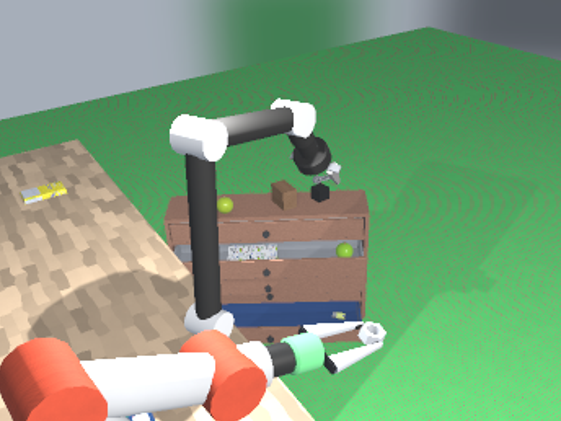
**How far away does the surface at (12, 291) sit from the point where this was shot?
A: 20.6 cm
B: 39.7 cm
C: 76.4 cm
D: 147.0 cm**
D: 147.0 cm

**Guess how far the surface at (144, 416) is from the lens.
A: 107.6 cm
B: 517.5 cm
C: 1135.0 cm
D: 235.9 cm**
A: 107.6 cm

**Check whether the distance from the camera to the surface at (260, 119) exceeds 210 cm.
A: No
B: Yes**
A: No

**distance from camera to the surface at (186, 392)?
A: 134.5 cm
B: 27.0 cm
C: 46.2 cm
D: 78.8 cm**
D: 78.8 cm

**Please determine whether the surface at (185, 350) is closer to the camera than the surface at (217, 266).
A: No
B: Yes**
B: Yes

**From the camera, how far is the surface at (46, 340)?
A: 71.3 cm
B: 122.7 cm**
A: 71.3 cm

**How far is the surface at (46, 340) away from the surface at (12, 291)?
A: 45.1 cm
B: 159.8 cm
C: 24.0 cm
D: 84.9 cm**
D: 84.9 cm

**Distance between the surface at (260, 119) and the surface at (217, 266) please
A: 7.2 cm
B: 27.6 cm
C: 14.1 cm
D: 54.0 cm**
B: 27.6 cm

